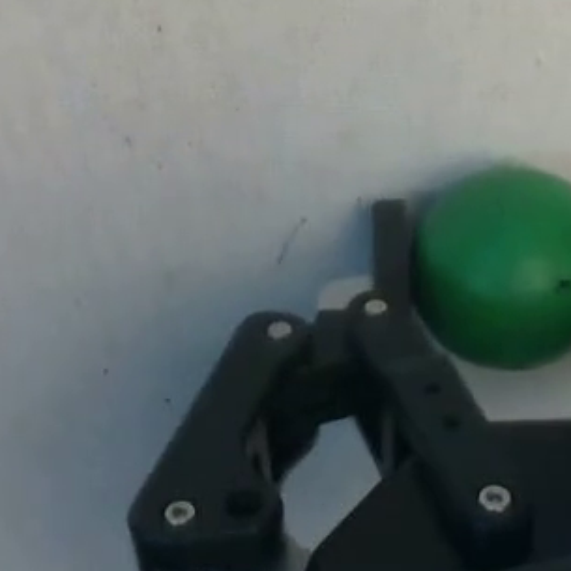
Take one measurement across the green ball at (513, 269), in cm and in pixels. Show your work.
Physical span ≈ 4.2 cm
Opposite edges: (513, 165), (513, 369)
Apparent span = 369 - 165 = 204 px
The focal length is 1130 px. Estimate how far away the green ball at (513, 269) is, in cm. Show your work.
Distance = focal length · physical span / apparent span = 1130 · 4.2 / 204 = 23.3 cm
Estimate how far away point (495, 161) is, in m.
0.248
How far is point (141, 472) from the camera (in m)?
0.295
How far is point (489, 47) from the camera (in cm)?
23.3
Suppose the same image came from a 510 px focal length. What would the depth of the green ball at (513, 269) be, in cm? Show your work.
Distance = focal length · physical span / apparent span = 510 · 4.2 / 204 = 10.5 cm
